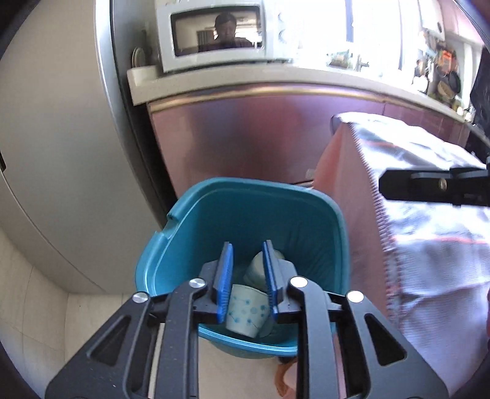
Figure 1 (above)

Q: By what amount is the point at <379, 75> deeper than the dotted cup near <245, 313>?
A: Approximately 0.627 m.
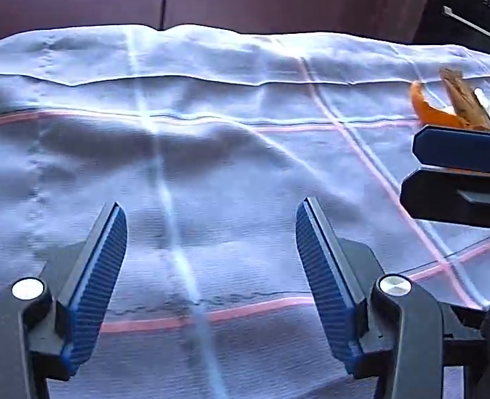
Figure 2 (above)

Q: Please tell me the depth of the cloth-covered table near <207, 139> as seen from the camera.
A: 0.271 m, roughly.
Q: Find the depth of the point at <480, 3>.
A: Estimated at 1.335 m.
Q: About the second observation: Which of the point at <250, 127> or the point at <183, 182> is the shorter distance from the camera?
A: The point at <183, 182> is closer to the camera.
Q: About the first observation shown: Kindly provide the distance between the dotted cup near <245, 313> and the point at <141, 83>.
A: Just about 0.469 m.
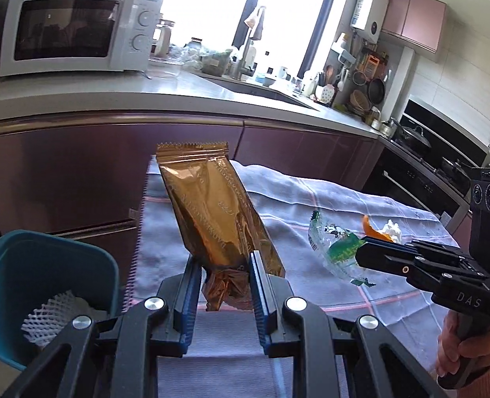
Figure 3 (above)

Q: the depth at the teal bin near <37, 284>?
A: About 0.252 m.
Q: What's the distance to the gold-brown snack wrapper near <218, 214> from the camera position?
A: I'd say 0.121 m.
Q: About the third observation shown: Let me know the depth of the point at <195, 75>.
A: Roughly 0.888 m.
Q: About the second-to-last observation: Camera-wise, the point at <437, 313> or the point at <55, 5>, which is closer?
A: The point at <437, 313>, I think.
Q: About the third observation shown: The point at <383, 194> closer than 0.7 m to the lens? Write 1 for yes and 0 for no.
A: 0
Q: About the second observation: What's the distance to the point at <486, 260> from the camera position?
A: Somewhere near 0.256 m.
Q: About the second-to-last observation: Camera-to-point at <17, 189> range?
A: Approximately 0.205 m.
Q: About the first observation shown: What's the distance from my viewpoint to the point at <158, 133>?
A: Depth: 0.398 m.
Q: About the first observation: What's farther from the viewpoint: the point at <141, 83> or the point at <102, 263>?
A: The more distant is the point at <102, 263>.
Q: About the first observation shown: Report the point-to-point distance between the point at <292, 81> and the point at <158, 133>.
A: Straight line: 0.347 m.
